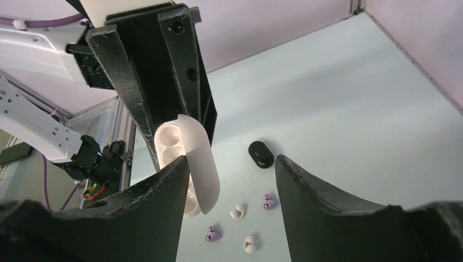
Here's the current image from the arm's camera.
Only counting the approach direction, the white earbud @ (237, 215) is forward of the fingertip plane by 3.1 in.
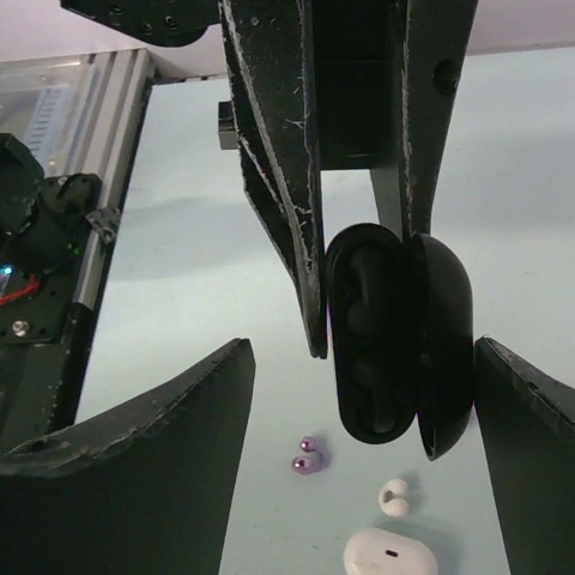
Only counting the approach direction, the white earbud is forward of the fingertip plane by 1.8 in.
